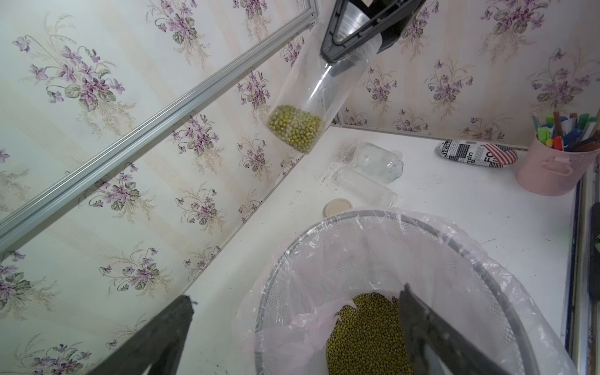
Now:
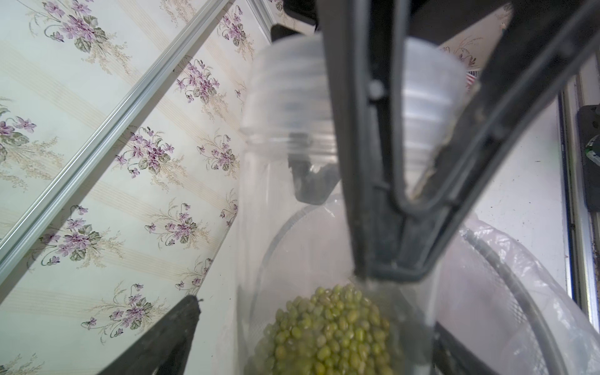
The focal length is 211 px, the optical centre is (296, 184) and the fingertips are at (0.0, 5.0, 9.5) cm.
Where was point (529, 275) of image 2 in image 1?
[522, 304]
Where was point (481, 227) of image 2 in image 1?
[489, 261]
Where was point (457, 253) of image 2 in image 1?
[464, 278]
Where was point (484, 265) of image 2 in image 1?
[487, 293]
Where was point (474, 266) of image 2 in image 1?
[478, 292]
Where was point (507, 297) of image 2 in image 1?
[502, 322]
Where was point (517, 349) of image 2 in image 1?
[504, 359]
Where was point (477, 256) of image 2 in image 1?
[482, 284]
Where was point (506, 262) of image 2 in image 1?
[505, 292]
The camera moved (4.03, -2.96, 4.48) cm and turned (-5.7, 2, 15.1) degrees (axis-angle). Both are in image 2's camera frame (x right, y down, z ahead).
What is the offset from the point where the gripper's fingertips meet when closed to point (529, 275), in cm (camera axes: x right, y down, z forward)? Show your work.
Match in image 1: (522, 304)
Lens distortion: small
Without the rotation = (522, 304) rotated by (5.7, -2, -15.1) degrees = (518, 218)
Shift in y = 218 - 275 = -57 px
Pixels from centre = 218 - 184 = 34 px
Depth = (focal length · move down - pixels from centre · move ahead) / shift = (211 · (-2.96) - 34 · 4.48) / (-57) = (-624.56 - 152.32) / (-57) = -776.88 / (-57) = 13.6 cm
Right of the camera ≈ 15.1 cm
Down from the camera ≈ 5.5 cm
From the fingertips = (right, down, depth) - fingertips = (15.1, 5.5, 13.6) - (0.0, 5.0, 9.5) = (15.1, 0.5, 4.1) cm
Between the fingers? no
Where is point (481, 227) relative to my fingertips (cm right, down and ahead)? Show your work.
Match in image 1: (489, 261)
Lens distortion: small, but non-square pixels can throw off triangulation
Depth ≈ 15.1 cm
Right of the camera ≈ 13.3 cm
Down from the camera ≈ 2.8 cm
From the fingertips = (right, down, depth) - fingertips = (13.3, 2.8, 15.1) - (0.0, 5.0, 9.5) = (13.3, -2.2, 5.6) cm
Between the fingers? no
